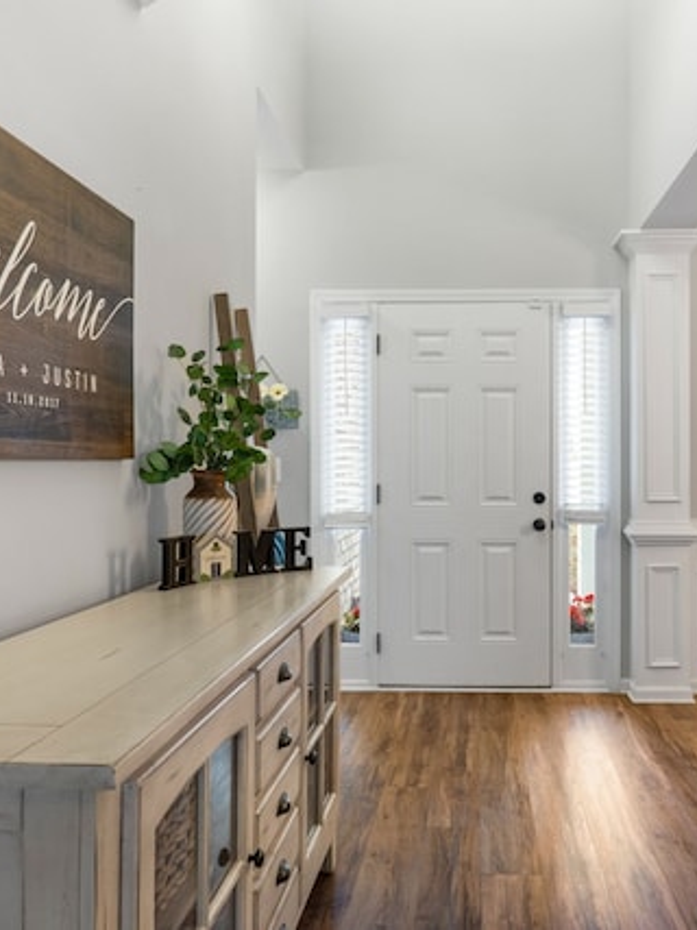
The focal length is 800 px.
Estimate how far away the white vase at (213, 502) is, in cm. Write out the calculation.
Edges: (204, 470), (204, 544)
Actual size ~ 20.5 cm
Apparent size = 544 - 470 = 74 px
Distance from the camera = focal length * actual size / apparent size = 800 * 20.5 / 74 = 221.6 cm
